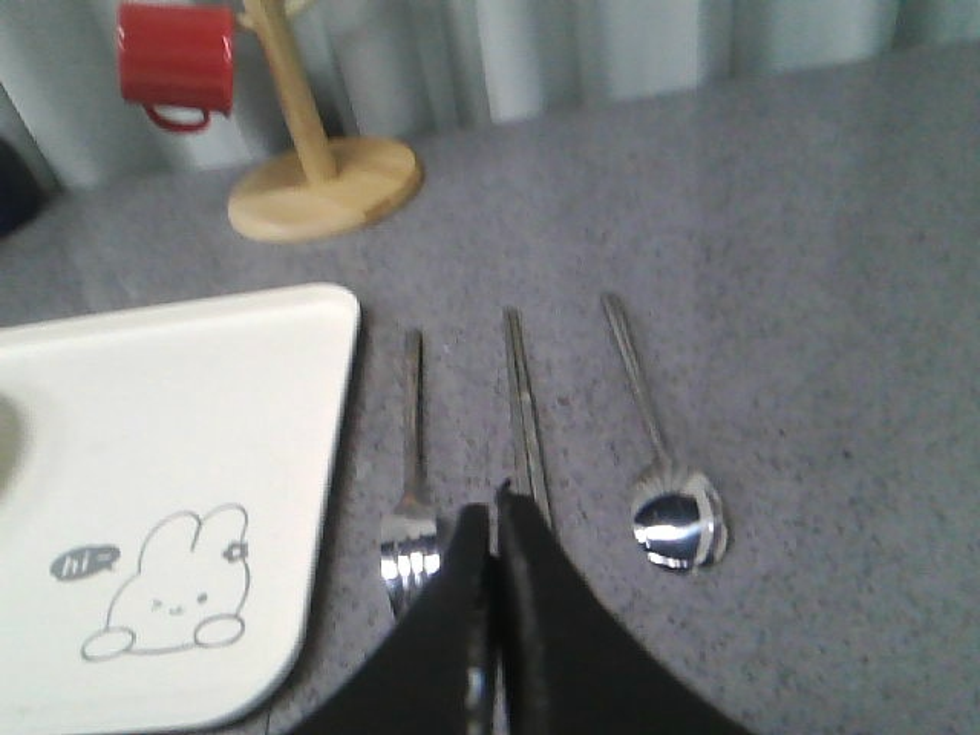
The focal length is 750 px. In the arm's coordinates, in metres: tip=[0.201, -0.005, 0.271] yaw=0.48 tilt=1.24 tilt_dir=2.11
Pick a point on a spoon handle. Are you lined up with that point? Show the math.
Spoon handle: pixel (614, 307)
Going straight down, the gripper lands: below the image
Offset right in the image ≈ 0.040 m
Offset up in the image ≈ 0.265 m
Image right, in the arm's axes = (cos(yaw), sin(yaw)) = (cos(0.48), sin(0.48)) = (0.887, 0.462)
Image up, in the arm's axes = (-sin(yaw), cos(yaw)) = (-0.462, 0.887)
Move = offset right × image right + offset up × image up = 0.040 × (0.887, 0.462) + 0.265 × (-0.462, 0.887) = (-0.087, 0.254) m
Goal = tip + move = (0.201, -0.005) + (-0.087, 0.254) = (0.114, 0.249) m
Distance to move = √((-0.087)² + 0.254²) = 0.268 m
Lined up (within 0.02 m)? 0.268 ≥ 0.02, so no
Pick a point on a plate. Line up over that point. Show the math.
Plate: pixel (169, 432)
Going straight down, the gripper lands: below the image
Offset right in the image ≈ -0.201 m
Offset up in the image ≈ 0.209 m
Image right, in the arm's axes = (cos(yaw), sin(yaw)) = (cos(0.48), sin(0.48)) = (0.887, 0.462)
Image up, in the arm's axes = (-sin(yaw), cos(yaw)) = (-0.462, 0.887)
Move = offset right × image right + offset up × image up = -0.201 × (0.887, 0.462) + 0.209 × (-0.462, 0.887) = (-0.275, 0.093) m
Goal = tip + move = (0.201, -0.005) + (-0.275, 0.093) = (-0.074, 0.088) m
Distance to move = √((-0.275)² + 0.093²) = 0.290 m
Lined up already (within 0.02 m)? 0.290 ≥ 0.02, so no
